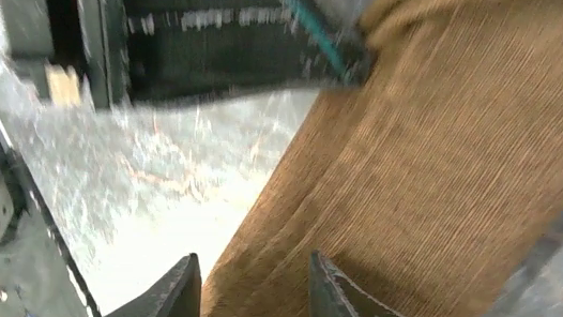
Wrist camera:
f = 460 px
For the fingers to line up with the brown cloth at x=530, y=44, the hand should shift 0.075 meters to the right.
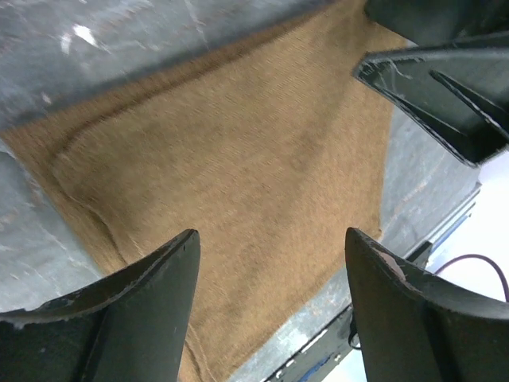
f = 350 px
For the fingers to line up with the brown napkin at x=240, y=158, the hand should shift 0.017 meters to the left.
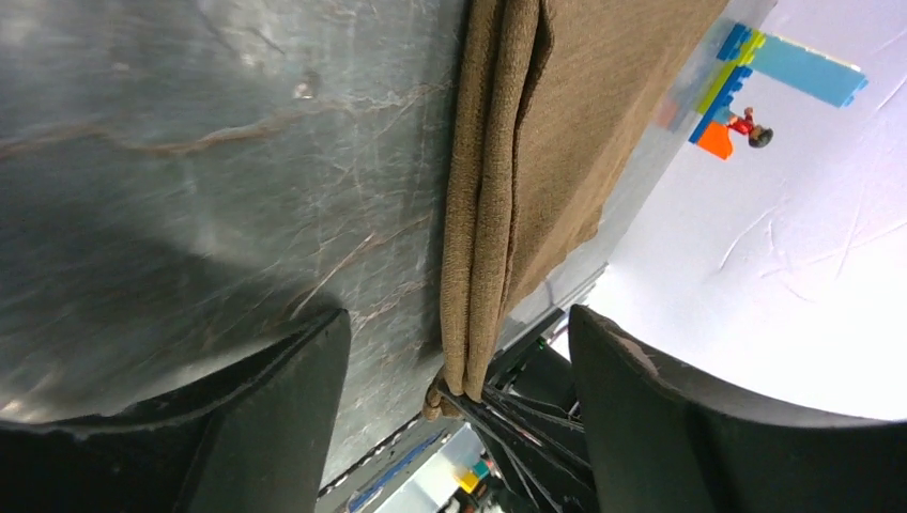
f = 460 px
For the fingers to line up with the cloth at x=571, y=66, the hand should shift 0.041 meters to the right.
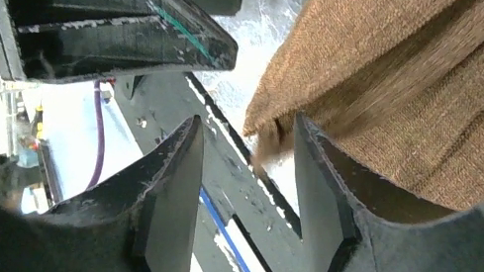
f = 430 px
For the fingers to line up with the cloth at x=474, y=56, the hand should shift 0.071 meters to the right.
